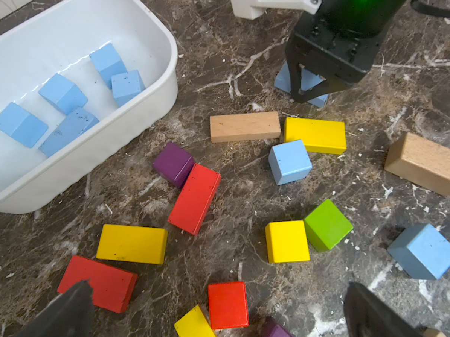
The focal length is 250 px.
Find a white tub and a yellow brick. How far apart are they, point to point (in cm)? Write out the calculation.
White tub: pixel (168, 40), depth: about 25.6 cm
Yellow brick: pixel (316, 135), depth: about 26.3 cm
Offset in the image plane: about 17.6 cm
Depth offset = 26.3 - 25.6 = 0.7 cm
Total distance = sqrt(offset in the image plane^2 + depth offset^2) = sqrt(17.6^2 + 0.7^2) = 17.6 cm
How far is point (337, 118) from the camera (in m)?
0.29
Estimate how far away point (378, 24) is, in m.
0.18
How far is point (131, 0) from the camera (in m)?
0.28
